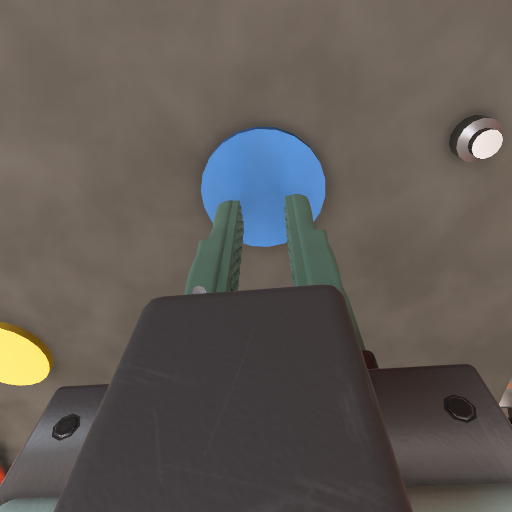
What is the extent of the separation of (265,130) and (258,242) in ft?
0.217

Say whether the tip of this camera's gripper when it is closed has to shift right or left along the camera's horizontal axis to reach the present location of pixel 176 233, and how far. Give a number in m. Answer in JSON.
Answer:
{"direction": "left", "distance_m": 0.054}

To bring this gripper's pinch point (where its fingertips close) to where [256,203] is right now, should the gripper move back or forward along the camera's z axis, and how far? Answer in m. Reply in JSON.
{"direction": "forward", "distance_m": 0.024}

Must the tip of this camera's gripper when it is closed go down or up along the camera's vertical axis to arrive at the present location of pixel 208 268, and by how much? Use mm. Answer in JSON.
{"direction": "down", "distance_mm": 26}

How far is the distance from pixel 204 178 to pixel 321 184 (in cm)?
6.5

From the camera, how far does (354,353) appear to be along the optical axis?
0.130 ft

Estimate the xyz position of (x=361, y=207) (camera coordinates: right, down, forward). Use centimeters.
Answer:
(6.3, -2.9, 19.8)

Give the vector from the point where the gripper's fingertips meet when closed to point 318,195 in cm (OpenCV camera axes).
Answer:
(3.1, -1.2, 2.0)

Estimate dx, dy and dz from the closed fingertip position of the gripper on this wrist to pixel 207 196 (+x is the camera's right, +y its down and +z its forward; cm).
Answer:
(-3.1, -1.2, 2.2)

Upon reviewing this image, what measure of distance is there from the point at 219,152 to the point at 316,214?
0.065 meters

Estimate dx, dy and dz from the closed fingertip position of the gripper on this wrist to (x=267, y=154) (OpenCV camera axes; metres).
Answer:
(0.002, -0.032, 0.008)

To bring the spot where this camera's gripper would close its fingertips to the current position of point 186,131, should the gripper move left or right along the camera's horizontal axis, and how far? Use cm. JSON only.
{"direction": "left", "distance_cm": 4.1}

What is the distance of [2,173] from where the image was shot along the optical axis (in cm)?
19.0

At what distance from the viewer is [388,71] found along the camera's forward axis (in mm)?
159

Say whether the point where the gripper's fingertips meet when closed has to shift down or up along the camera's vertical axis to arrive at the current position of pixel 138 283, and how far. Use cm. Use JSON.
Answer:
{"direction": "down", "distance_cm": 4.1}

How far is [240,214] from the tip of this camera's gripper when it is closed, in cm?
1.5

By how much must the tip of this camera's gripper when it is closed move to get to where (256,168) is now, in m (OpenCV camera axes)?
(-0.004, -0.026, 0.013)

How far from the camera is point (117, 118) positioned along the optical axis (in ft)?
0.568

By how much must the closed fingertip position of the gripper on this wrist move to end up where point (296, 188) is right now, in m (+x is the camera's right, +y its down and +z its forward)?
(0.019, -0.016, 0.018)

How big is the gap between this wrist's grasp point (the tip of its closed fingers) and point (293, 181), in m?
0.030
